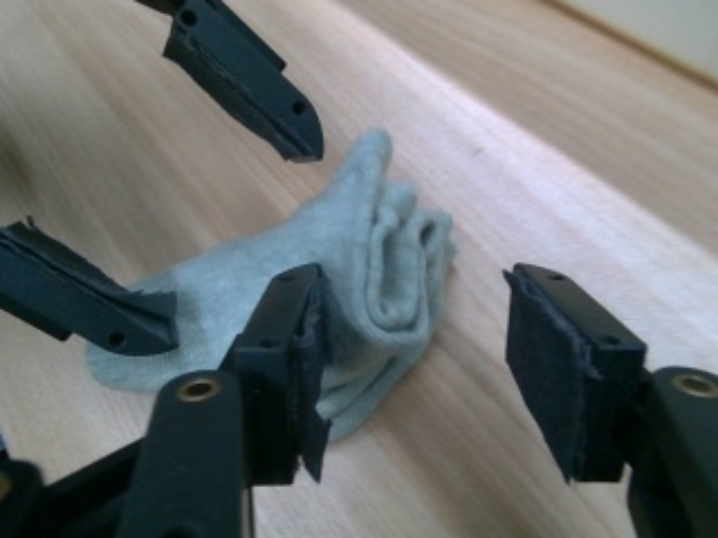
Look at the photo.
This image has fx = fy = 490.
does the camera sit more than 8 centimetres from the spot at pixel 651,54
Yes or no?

Yes

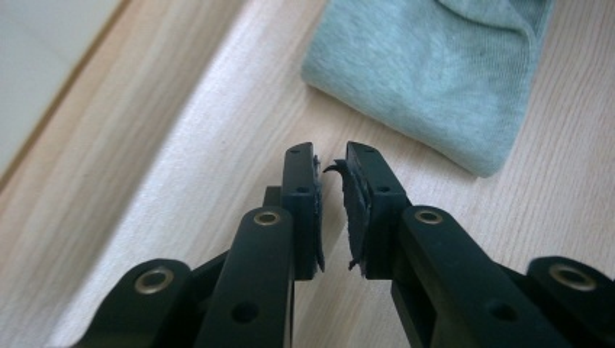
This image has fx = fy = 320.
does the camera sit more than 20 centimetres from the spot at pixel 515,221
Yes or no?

No

